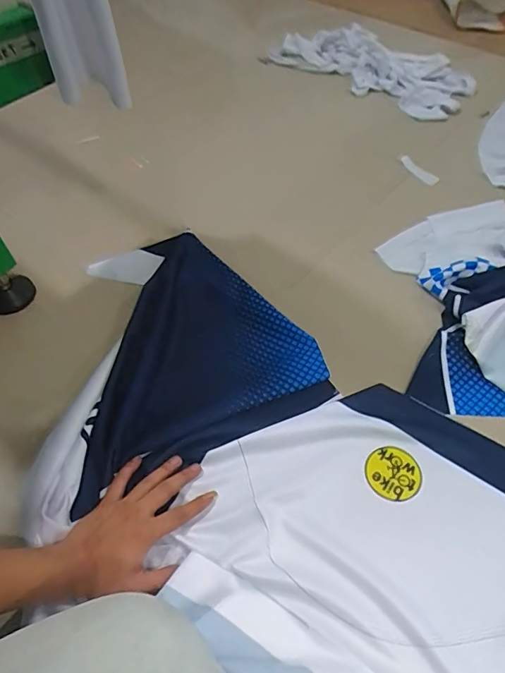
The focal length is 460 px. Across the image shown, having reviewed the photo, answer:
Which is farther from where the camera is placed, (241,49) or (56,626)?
(241,49)

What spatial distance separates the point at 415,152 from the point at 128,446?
0.76 metres

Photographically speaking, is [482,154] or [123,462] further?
[482,154]

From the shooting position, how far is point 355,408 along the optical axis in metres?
0.62

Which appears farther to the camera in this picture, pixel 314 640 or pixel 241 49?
pixel 241 49

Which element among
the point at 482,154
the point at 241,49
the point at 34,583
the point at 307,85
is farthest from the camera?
the point at 241,49

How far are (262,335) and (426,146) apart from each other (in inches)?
21.62

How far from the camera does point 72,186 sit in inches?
35.68

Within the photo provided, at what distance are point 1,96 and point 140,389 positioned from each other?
0.39m

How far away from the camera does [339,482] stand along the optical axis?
1.839ft

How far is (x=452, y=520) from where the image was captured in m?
0.54

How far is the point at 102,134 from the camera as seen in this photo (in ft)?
3.41

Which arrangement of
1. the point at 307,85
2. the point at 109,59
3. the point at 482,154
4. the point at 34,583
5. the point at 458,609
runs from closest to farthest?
the point at 34,583, the point at 458,609, the point at 109,59, the point at 482,154, the point at 307,85

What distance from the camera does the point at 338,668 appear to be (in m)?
0.45

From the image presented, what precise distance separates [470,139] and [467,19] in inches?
19.25

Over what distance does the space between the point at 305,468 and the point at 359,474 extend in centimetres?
6.7

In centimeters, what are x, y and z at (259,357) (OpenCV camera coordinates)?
(1.0, 3.0, 67.0)

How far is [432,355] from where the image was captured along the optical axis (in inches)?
25.49

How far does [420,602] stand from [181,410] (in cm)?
36.0

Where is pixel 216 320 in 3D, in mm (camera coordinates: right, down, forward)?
(-55, -24, 708)

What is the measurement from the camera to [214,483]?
1.880 feet

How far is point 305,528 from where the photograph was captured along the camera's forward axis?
0.53 meters

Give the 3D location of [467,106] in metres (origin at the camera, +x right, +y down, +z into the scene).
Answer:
(0.459, -0.491, 0.984)
